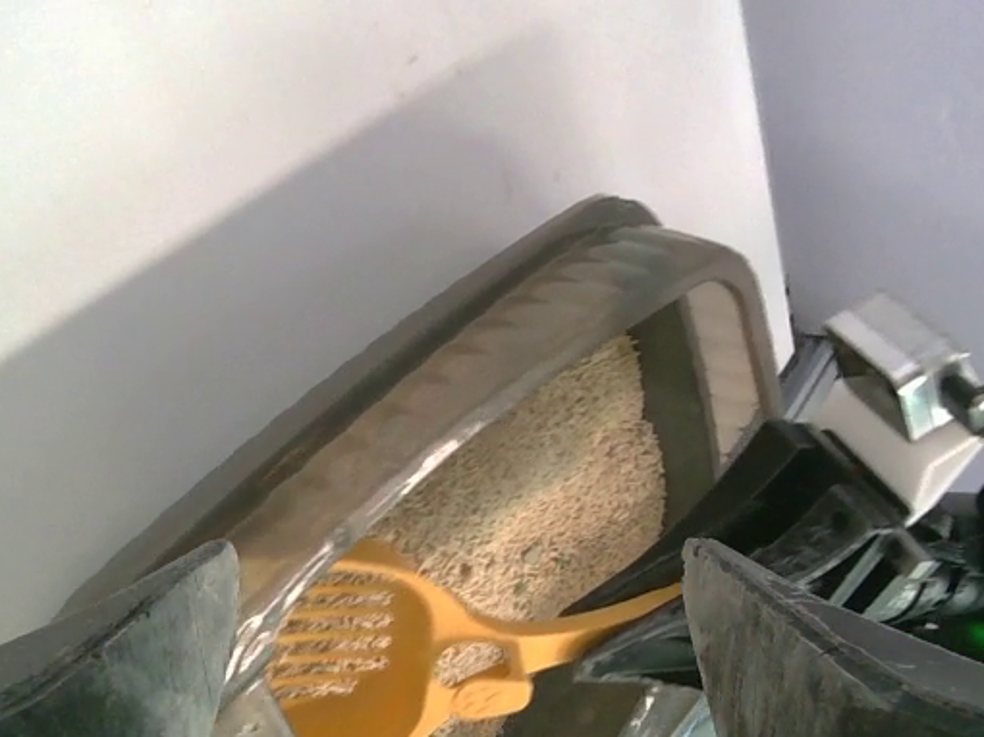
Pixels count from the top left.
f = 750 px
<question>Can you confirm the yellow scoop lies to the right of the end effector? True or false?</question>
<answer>False</answer>
